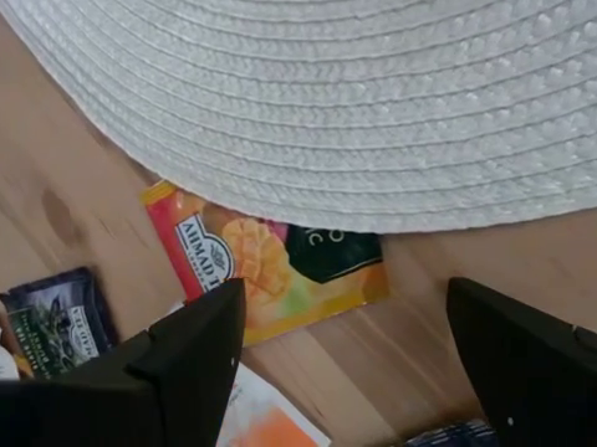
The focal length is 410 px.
From which side should air be blown at the dark sachet seen at (57, 320) to move it toward the photo's middle, left or right?
left

Is pulling the dark sachet seen at (57, 320) to the right in the photo a way to move it away from the orange mango sachet seen at (253, 267)?
no

